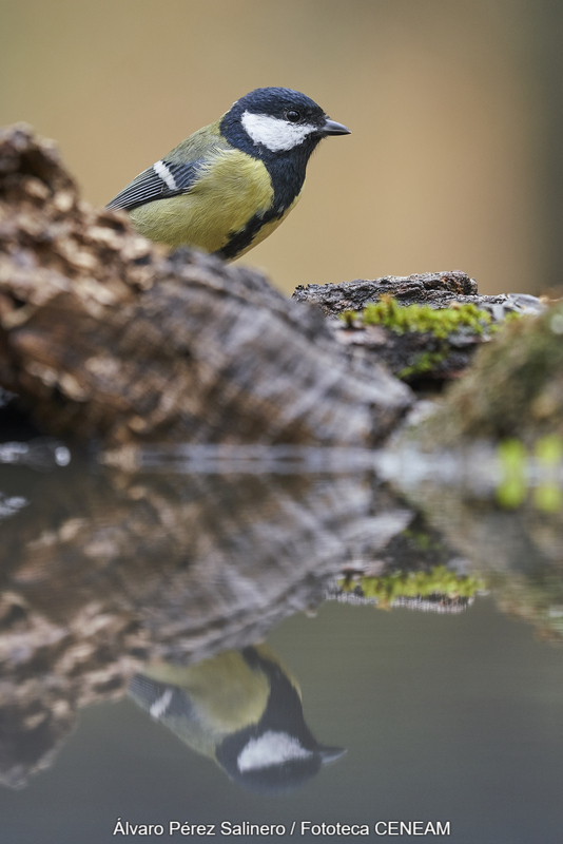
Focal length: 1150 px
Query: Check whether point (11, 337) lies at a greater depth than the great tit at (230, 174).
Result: No
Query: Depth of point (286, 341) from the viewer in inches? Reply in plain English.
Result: It's roughly 9.2 inches from the lens.
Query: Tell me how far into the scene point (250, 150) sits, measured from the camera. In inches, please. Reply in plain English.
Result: The depth is 13.9 inches.
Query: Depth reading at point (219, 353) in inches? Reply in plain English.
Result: Roughly 9.1 inches.
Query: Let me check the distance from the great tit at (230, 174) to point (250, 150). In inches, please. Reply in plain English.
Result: About 0.5 inches.
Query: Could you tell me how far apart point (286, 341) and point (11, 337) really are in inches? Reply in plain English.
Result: It's about 2.2 inches.
